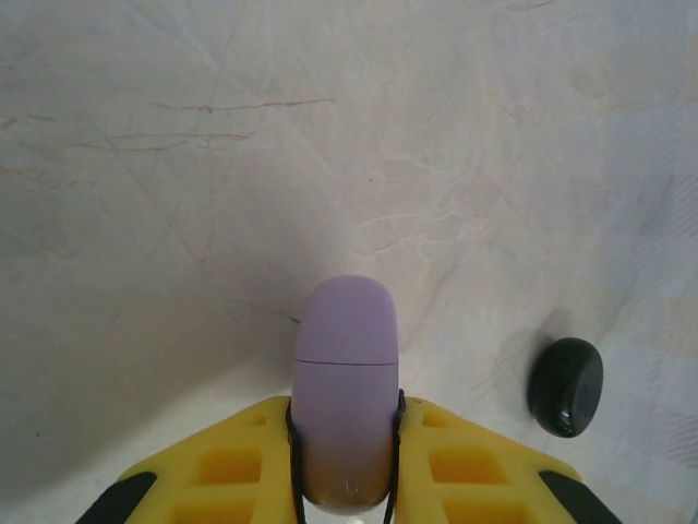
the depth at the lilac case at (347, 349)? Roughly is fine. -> 8 cm or so.
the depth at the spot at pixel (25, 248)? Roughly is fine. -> 8 cm or so.
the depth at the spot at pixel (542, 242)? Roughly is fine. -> 20 cm or so.
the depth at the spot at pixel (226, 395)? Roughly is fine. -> 11 cm or so.
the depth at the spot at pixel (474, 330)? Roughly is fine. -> 17 cm or so.
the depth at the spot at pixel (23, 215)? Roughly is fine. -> 8 cm or so.
